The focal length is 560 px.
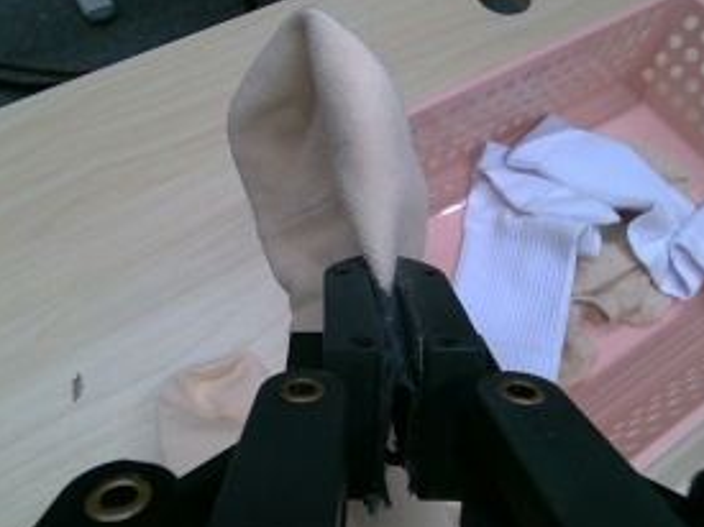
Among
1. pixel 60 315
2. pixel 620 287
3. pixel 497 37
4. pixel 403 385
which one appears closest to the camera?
pixel 403 385

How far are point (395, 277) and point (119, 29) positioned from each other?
1.381 meters

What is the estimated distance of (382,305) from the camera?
105 millimetres

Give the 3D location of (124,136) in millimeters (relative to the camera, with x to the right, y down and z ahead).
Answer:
(-162, -90, 388)

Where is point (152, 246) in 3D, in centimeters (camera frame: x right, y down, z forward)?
(-12.9, -1.1, 35.2)

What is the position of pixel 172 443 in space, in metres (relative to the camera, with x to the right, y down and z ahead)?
(-0.100, 0.100, 0.301)

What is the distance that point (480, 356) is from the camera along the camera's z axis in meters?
0.082

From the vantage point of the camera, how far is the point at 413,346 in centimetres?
8.8

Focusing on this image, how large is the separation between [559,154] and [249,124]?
29.0 cm

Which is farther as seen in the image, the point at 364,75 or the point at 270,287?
the point at 270,287

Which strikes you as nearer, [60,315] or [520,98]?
[60,315]

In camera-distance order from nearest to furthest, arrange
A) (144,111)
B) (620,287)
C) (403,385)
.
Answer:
1. (403,385)
2. (620,287)
3. (144,111)

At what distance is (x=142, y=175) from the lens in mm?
375

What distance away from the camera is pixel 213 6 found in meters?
1.325

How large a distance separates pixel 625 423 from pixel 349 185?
25.4cm

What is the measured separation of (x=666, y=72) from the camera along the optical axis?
419 millimetres

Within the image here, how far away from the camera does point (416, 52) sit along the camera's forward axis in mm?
452

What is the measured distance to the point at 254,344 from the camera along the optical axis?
1.087 ft

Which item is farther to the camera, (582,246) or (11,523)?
(582,246)

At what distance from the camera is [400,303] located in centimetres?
10.3

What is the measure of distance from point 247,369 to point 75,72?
3.731ft

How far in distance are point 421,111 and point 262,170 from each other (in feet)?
0.608

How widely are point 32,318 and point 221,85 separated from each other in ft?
0.700
